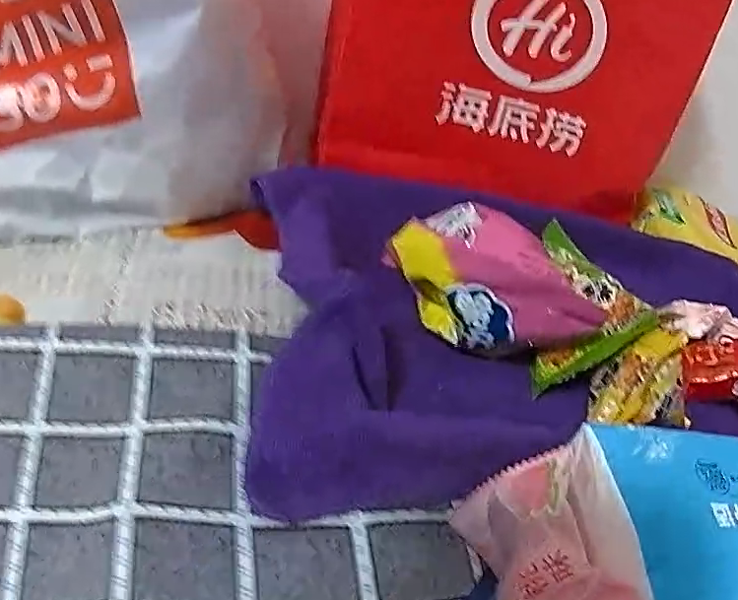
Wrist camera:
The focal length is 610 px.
the spot at 167,513 depth from viewpoint ... 196 mm
the spot at 635,60 depth from viewpoint ... 344 mm
the spot at 647,342 depth from viewpoint ... 256 mm
